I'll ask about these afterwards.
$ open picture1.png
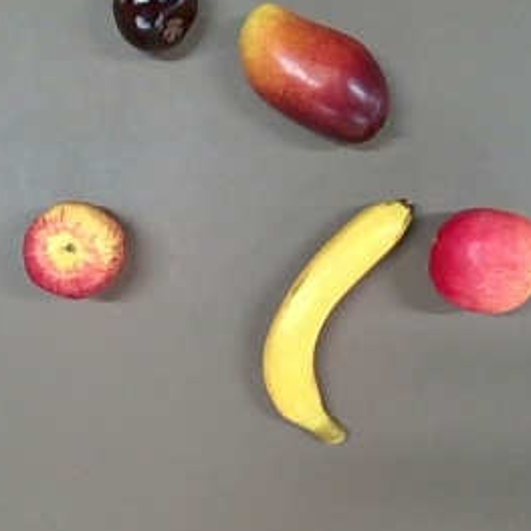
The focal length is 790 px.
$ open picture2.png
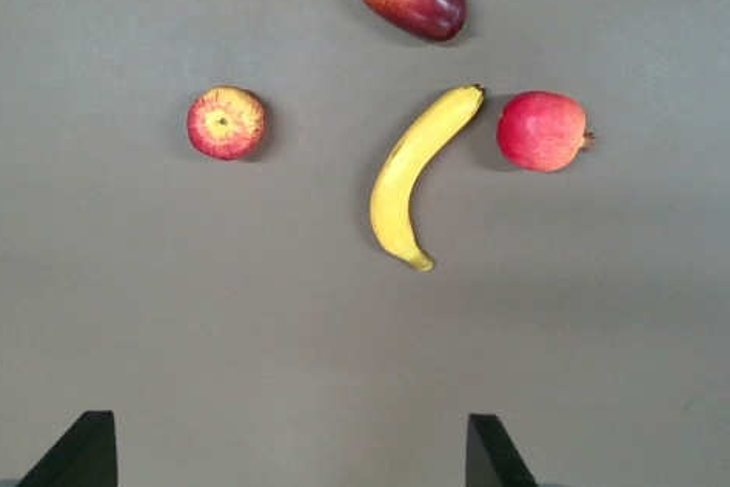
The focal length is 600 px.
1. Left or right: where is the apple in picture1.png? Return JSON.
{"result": "left"}
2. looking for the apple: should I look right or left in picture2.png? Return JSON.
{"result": "left"}
